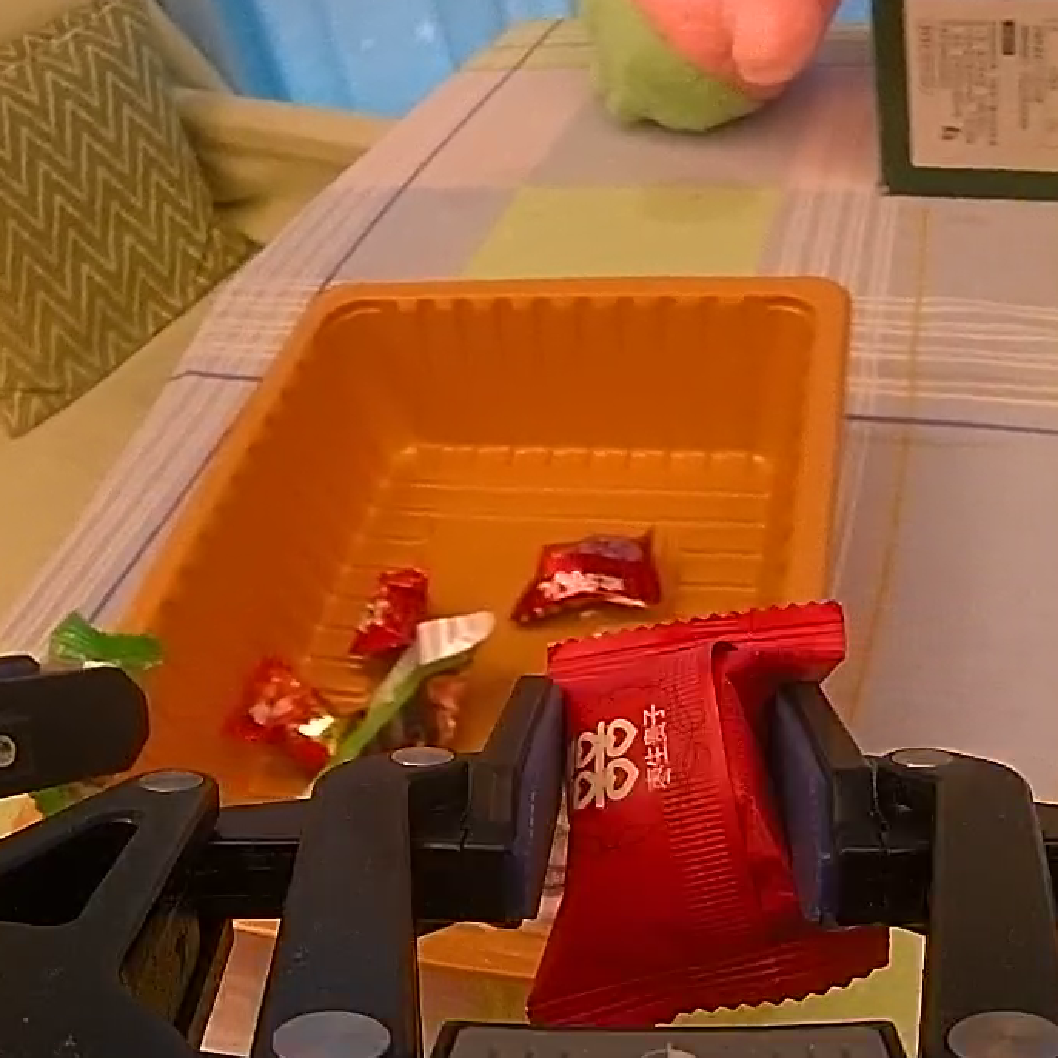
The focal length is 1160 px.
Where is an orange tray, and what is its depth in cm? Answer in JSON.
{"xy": [435, 427], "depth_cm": 47.1}
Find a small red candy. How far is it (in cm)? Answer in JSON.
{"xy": [281, 712], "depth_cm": 34.8}
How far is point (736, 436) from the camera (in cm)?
44.4
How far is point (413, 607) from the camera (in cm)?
39.0
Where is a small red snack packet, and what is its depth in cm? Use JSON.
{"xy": [589, 573], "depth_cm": 39.1}
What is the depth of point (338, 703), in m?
0.377
